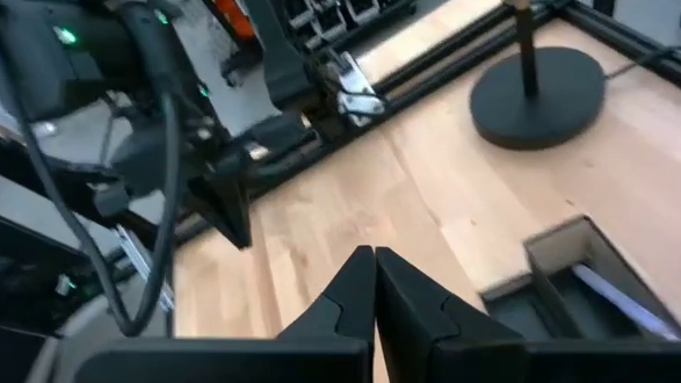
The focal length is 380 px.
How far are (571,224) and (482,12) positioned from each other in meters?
0.45

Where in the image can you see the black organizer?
[579, 303]

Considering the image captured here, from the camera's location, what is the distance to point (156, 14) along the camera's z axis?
0.27m

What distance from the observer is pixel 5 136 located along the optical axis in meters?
0.45

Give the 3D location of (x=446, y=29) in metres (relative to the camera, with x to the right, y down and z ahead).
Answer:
(0.177, -0.272, 0.635)

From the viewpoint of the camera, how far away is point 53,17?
0.682 ft

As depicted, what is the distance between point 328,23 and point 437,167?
179.8 centimetres

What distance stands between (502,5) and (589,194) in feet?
1.12

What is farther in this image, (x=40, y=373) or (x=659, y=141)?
(x=40, y=373)

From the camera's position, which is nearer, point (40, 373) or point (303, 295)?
point (303, 295)

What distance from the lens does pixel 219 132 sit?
30.4cm

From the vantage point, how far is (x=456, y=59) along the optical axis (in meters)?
0.57

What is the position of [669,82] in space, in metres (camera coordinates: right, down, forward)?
(0.368, -0.121, 0.423)

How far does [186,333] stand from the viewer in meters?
0.55

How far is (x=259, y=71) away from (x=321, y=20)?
0.70 m

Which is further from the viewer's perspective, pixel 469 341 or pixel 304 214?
pixel 304 214

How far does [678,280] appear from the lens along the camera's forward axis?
32.9cm

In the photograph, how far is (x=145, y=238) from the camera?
0.61 meters
